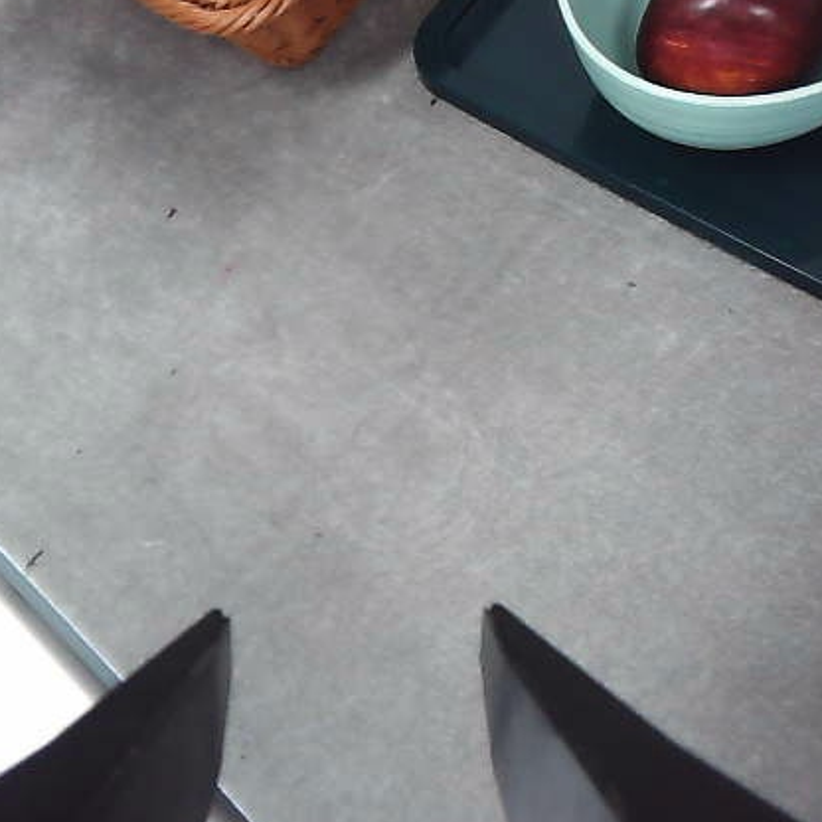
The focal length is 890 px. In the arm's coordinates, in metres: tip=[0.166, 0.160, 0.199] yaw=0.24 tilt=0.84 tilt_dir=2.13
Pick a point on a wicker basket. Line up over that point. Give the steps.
Wicker basket: at (277, 2)
Spot straight below the gripper: (536, 743)
Error right in the picture: about -0.067 m
Error up in the picture: about 0.257 m
Picture right, in the arm's axes = (cos(yaw), sin(yaw)) = (cos(0.24), sin(0.24)) = (0.971, 0.238)
Picture up, in the arm's axes = (-sin(yaw), cos(yaw)) = (-0.238, 0.971)
Move = error right * picture right + error up * picture up = -0.067 * (0.971, 0.238) + 0.257 * (-0.238, 0.971) = (-0.126, 0.234) m
Target = tip + move = (0.166, 0.160) + (-0.126, 0.234) = (0.040, 0.394) m
Distance to move = sqrt((-0.126)^2 + 0.234^2) = 0.266 m
Lined up to begin with (within 0.02 m)? 0.266 >= 0.02, so no
